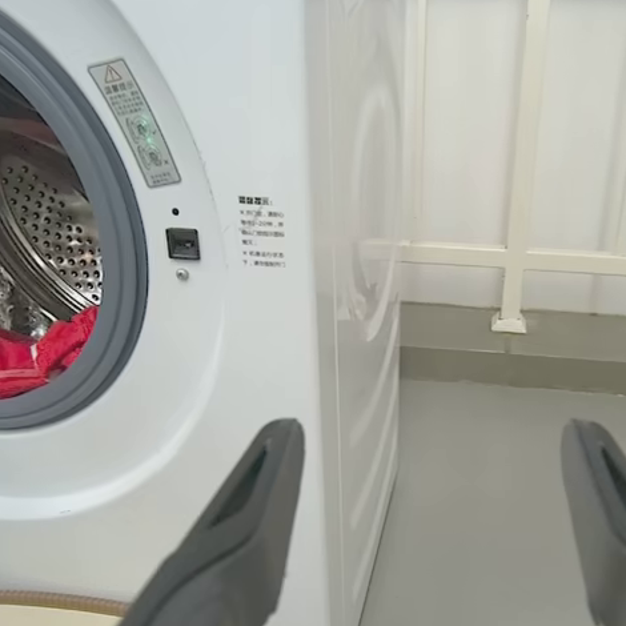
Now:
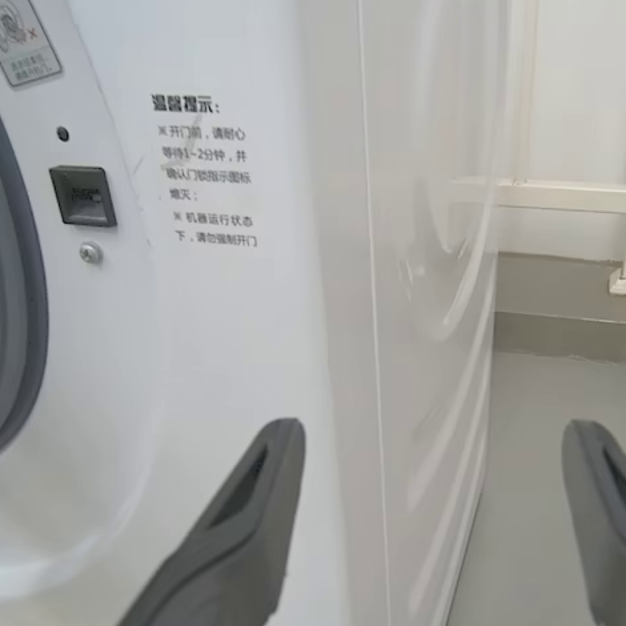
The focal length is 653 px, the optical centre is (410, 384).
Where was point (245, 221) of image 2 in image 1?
[280, 255]
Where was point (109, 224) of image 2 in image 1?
[196, 258]
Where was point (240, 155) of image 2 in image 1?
[280, 224]
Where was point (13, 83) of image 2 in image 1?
[150, 186]
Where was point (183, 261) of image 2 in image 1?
[243, 276]
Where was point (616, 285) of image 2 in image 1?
[496, 324]
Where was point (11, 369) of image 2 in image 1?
[115, 346]
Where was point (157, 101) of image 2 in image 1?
[241, 199]
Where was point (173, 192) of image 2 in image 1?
[244, 241]
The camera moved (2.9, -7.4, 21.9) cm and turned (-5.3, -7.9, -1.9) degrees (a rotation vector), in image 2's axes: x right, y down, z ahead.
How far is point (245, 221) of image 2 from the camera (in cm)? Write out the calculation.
Same point in image 1: (280, 255)
Lens distortion: small
Corrected for the turn = (280, 255) rotated by (5.3, 7.9, 1.9) degrees = (375, 191)
Parallax in x = 375 - 245 = 130 px
Pixels from centre = 375 - 410 = -35 px
Depth = (focal length * move right - pixels from centre * move ahead) / parallax = (653 * 2.9 - (-35) * 21.9) / 130 = (1893.7 - (-766.5)) / 130 = 2660.2 / 130 = 20.5 cm
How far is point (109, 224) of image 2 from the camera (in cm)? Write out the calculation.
Same point in image 1: (196, 258)
Lens distortion: small
Corrected for the turn = (196, 258) rotated by (5.3, 7.9, 1.9) degrees = (294, 194)
Parallax in x = 294 - 109 = 185 px
Pixels from centre = 294 - 410 = -116 px
Depth = (focal length * move right - pixels from centre * move ahead) / parallax = (653 * 2.9 - (-116) * 21.9) / 185 = (1893.7 - (-2540.4)) / 185 = 4434.1 / 185 = 24.0 cm
